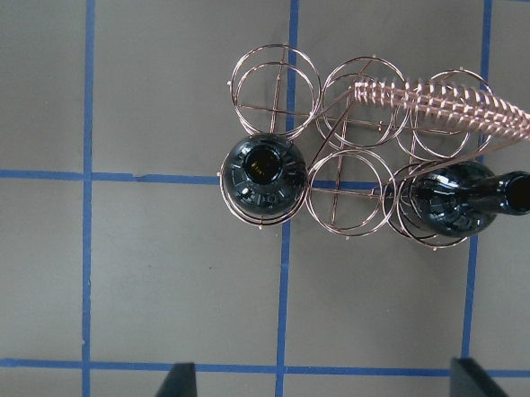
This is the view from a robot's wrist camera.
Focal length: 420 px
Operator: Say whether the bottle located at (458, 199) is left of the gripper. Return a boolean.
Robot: False
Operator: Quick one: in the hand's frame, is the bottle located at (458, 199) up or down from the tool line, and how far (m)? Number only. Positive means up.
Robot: 0.055
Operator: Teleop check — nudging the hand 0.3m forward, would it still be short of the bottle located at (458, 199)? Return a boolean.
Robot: False
